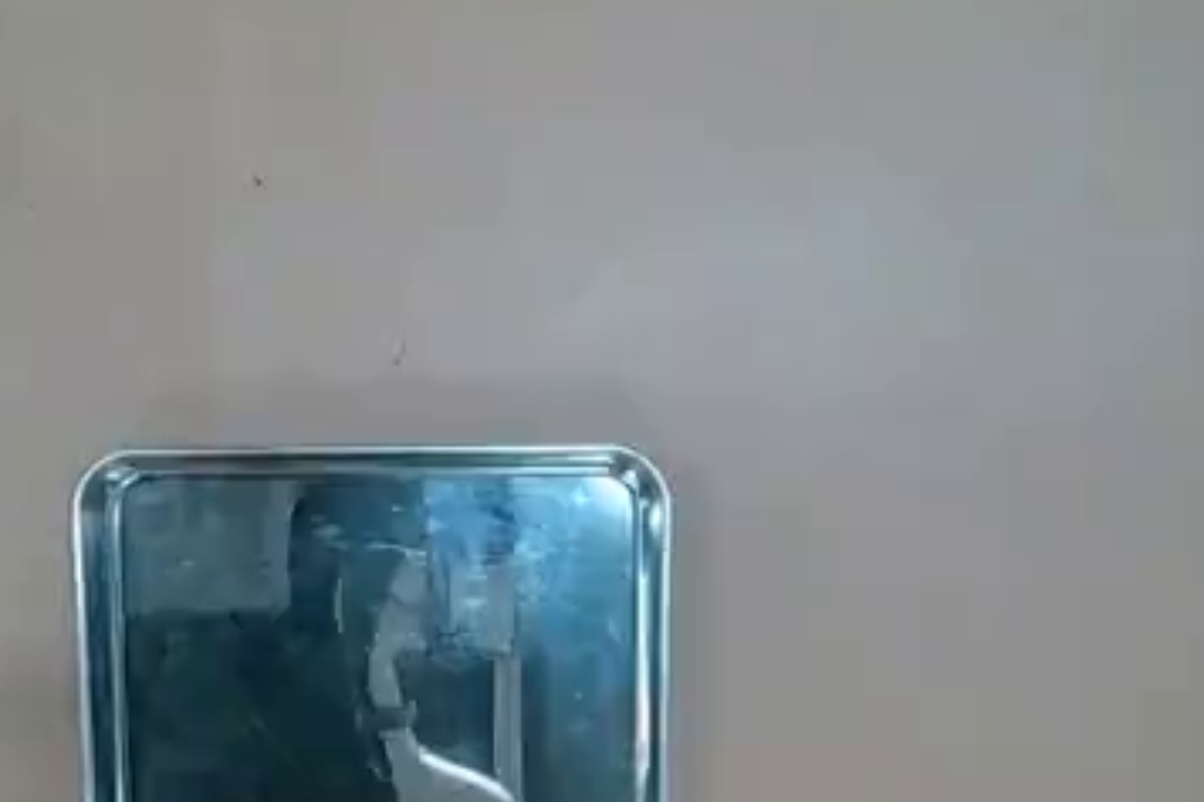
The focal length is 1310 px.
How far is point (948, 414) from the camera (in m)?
0.596
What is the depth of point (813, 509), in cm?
60.1
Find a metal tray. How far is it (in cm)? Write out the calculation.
Location: (377, 664)
Edge pixels: (83, 673), (668, 668)
Span in the image = √((668 - 83)² + (673 - 668)²) = 585 px
Real span ≈ 26.9 cm
Depth = focal length × real span / span in the image = 1310 × 26.9 / 585 = 60.2 cm
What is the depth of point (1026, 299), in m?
0.591
